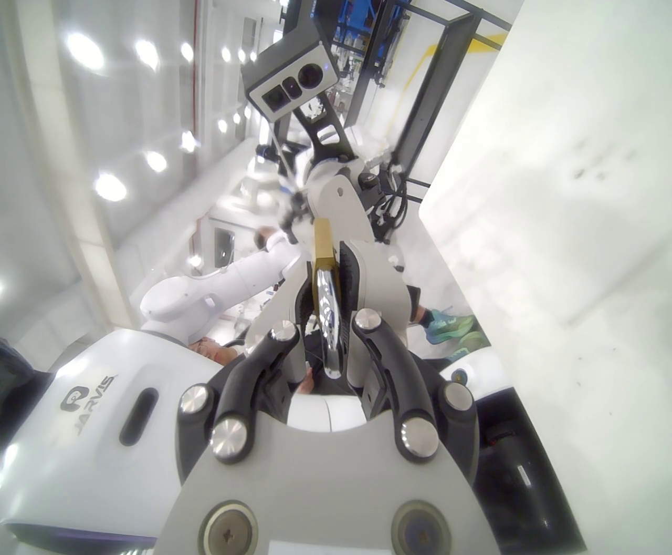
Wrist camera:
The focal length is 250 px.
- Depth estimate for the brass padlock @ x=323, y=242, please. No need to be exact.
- 12 cm
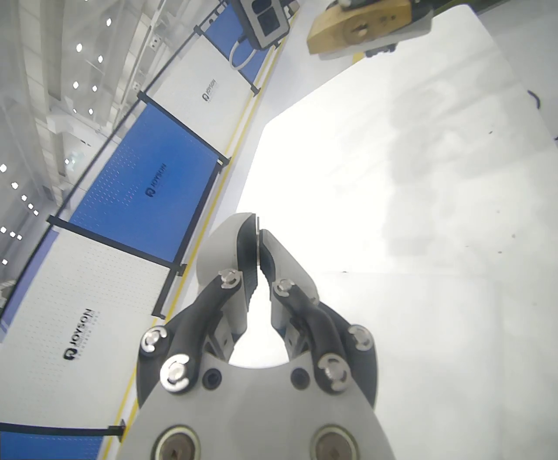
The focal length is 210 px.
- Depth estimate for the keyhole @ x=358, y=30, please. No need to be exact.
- 9 cm
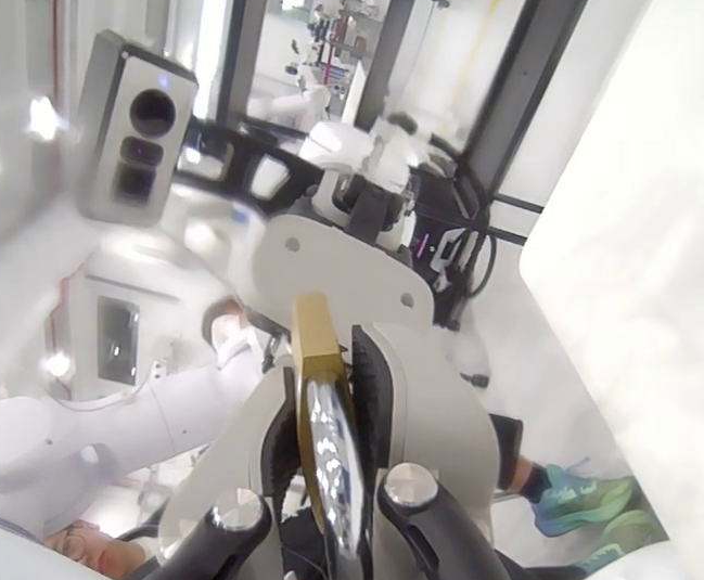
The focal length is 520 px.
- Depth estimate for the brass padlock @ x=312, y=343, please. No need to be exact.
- 12 cm
